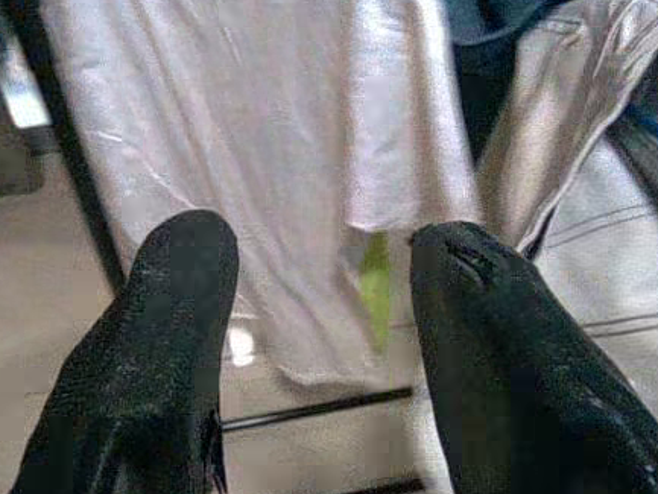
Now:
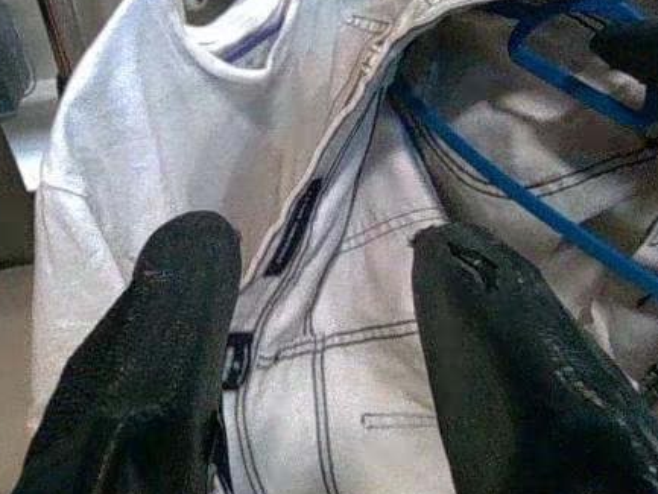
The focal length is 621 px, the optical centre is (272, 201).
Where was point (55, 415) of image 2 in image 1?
on the gripper
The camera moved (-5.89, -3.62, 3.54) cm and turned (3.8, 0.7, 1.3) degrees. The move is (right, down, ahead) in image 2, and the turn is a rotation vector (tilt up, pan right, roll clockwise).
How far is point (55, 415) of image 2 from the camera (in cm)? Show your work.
Match in image 1: it moves with the camera, so can't triangulate
Estimated depth ≈ 6.4 cm
